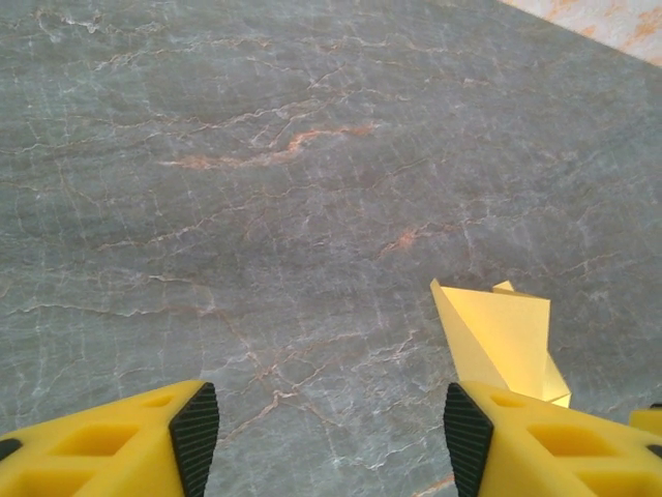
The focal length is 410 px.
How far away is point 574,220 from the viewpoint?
0.402 m

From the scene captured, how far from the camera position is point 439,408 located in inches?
11.02

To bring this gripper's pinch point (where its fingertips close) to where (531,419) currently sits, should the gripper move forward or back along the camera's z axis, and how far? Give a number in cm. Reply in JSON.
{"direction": "back", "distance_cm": 2.3}

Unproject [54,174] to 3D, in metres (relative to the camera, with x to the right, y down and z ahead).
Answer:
(-0.164, -0.045, 0.243)

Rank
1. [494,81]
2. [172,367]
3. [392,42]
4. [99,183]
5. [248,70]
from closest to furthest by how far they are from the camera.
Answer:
[172,367]
[99,183]
[248,70]
[392,42]
[494,81]

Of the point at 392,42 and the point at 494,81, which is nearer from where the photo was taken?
the point at 392,42

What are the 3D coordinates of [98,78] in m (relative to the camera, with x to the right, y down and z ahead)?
(-0.155, -0.117, 0.275)

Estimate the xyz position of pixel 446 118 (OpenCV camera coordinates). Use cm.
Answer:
(11.4, -12.4, 38.6)

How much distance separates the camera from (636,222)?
1.440 ft

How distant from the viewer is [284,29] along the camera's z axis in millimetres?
351

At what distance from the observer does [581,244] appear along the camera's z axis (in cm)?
39.3

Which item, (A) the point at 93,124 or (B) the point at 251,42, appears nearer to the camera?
(A) the point at 93,124

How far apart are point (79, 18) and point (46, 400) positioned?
0.838 feet

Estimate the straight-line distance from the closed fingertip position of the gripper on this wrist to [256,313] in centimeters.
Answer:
17.1

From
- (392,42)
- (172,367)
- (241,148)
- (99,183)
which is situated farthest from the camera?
(392,42)

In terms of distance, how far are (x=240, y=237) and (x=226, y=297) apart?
42mm

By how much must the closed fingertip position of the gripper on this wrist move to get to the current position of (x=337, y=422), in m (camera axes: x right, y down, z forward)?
(0.006, 0.073, 0.159)

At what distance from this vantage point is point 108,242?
0.790ft

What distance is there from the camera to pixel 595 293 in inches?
14.81

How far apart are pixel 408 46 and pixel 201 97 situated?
22.3cm

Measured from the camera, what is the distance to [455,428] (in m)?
0.089

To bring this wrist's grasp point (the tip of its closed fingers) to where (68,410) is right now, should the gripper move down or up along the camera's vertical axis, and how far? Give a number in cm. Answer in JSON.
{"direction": "down", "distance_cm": 4.8}

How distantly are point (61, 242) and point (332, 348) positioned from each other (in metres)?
0.174

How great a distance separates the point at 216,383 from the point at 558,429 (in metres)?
0.201

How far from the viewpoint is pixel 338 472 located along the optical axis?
0.242 meters

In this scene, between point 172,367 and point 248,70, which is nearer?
point 172,367

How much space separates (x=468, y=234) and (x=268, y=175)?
174 mm
